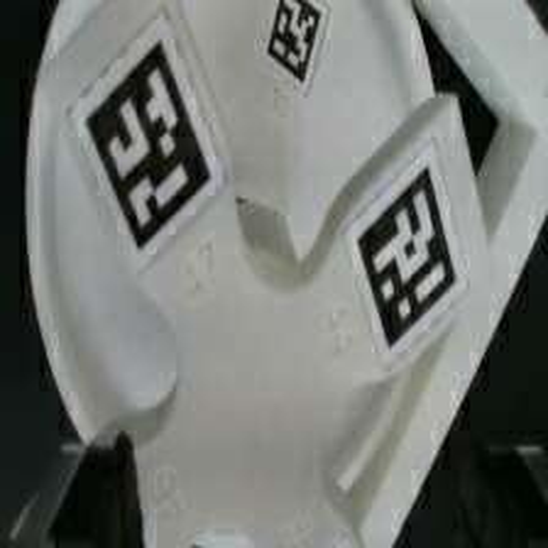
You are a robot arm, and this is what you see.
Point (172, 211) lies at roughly 91 mm from the camera.
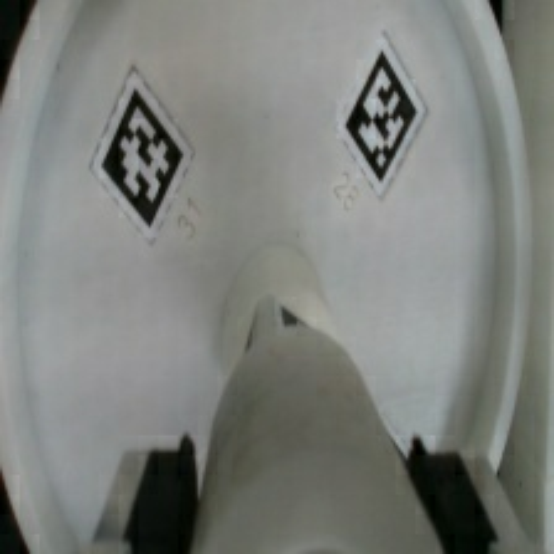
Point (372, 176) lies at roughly 156 mm from the camera.
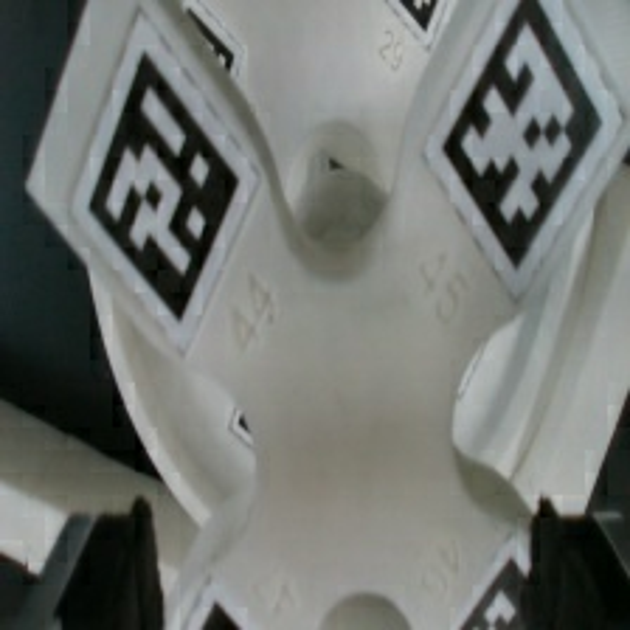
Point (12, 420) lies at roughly 208 mm from the camera.
